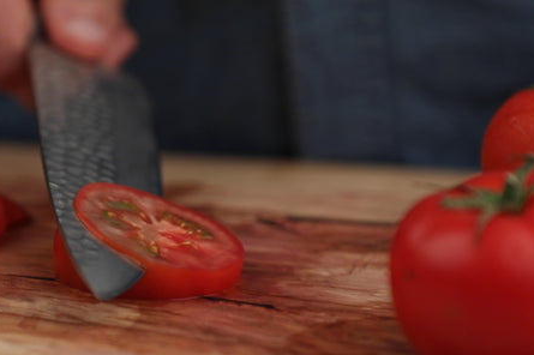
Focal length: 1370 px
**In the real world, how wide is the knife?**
It's about 5.0 cm across.

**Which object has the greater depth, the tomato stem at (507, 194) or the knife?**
My answer is the knife.

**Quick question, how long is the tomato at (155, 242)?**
It's 6.6 cm long.

